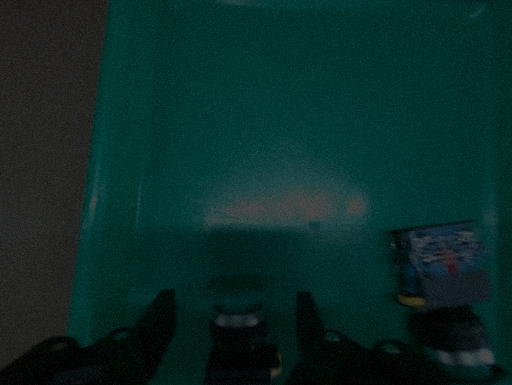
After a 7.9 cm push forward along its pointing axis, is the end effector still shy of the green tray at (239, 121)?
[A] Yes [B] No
B
